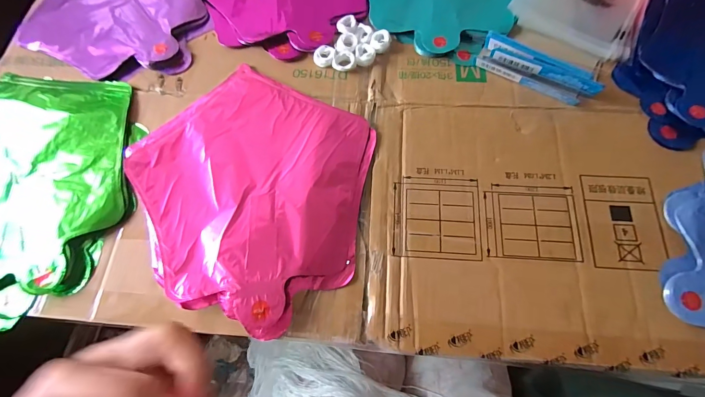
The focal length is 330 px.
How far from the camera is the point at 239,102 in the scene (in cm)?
36.5

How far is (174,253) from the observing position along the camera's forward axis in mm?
307

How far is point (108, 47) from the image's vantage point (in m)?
0.411

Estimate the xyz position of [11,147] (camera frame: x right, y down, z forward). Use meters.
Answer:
(-0.375, -0.056, 0.364)

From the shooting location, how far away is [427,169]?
33.5 centimetres

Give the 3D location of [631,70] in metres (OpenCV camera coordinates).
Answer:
(0.307, -0.141, 0.365)

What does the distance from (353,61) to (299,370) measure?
0.398 metres

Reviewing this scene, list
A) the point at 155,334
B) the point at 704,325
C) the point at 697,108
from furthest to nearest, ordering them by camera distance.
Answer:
the point at 697,108
the point at 704,325
the point at 155,334

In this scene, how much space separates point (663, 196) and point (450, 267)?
216 millimetres

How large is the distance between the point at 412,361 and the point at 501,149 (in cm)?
33.2

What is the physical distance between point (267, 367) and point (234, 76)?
1.274 feet

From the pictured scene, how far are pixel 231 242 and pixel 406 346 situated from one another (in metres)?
0.181

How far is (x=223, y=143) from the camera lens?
0.349 m

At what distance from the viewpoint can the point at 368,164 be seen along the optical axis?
0.339m

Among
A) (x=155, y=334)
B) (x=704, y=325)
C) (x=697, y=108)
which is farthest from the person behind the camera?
(x=697, y=108)

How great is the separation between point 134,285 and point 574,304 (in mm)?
398

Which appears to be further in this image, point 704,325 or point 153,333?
point 704,325

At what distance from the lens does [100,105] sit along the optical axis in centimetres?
37.3

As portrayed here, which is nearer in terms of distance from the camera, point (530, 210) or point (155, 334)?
point (155, 334)

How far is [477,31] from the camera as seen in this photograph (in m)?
0.388

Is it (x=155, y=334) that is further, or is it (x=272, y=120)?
(x=272, y=120)

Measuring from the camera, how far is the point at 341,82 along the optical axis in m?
0.381

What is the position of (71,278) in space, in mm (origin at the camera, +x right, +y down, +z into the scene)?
(-264, 75, 312)
